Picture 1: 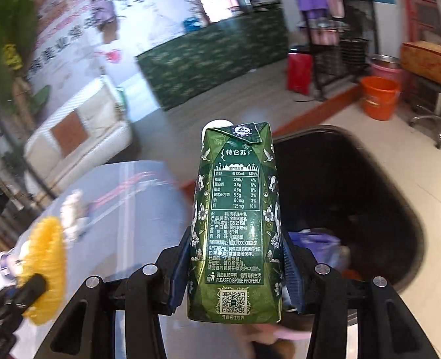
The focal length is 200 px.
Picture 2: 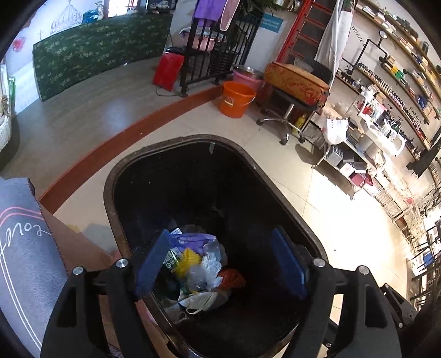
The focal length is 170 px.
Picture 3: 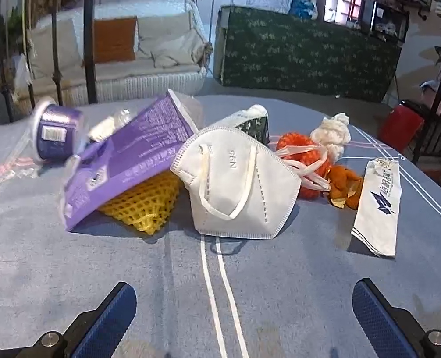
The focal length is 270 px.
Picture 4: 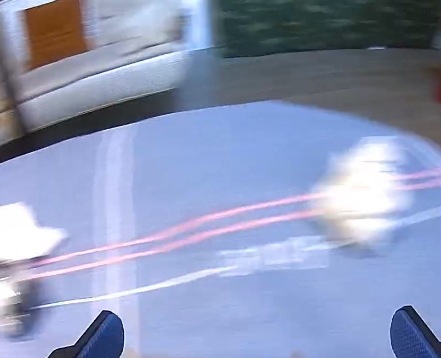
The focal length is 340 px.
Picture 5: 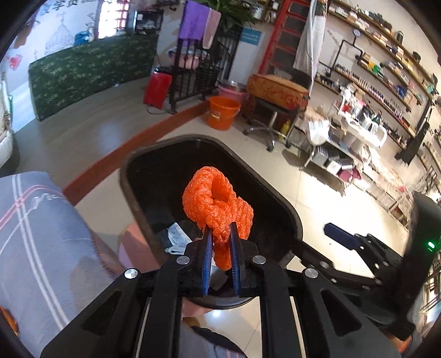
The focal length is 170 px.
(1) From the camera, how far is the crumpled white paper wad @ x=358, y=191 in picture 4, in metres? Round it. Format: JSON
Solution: {"answer_m": 0.2}
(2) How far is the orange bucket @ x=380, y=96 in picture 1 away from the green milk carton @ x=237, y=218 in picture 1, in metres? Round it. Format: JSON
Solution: {"answer_m": 1.5}
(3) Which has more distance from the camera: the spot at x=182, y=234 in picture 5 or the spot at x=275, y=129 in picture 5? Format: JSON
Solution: {"answer": "spot at x=275, y=129 in picture 5"}
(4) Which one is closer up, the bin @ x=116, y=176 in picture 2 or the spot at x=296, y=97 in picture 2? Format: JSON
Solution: {"answer": "bin @ x=116, y=176 in picture 2"}
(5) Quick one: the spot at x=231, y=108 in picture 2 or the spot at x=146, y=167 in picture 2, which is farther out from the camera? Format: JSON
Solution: {"answer": "spot at x=231, y=108 in picture 2"}
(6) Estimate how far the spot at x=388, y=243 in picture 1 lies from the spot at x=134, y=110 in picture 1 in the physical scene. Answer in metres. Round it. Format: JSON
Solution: {"answer_m": 2.8}
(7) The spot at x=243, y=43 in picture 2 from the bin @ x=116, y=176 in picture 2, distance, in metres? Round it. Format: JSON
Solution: {"answer_m": 2.1}
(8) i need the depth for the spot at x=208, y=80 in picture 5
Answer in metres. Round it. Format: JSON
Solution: {"answer_m": 1.6}
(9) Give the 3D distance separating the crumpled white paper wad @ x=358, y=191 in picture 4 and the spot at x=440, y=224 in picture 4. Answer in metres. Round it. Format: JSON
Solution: {"answer_m": 0.1}
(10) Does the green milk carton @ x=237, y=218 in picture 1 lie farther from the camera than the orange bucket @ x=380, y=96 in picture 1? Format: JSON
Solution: {"answer": false}
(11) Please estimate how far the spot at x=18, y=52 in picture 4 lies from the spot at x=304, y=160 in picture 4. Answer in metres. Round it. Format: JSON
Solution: {"answer_m": 1.8}
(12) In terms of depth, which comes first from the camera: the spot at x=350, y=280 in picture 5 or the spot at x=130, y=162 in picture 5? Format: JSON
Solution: {"answer": "spot at x=350, y=280 in picture 5"}
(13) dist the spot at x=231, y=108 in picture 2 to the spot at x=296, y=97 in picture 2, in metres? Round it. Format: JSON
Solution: {"answer_m": 0.6}
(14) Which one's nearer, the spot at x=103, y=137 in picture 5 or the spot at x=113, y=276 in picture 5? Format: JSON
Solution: {"answer": "spot at x=113, y=276 in picture 5"}
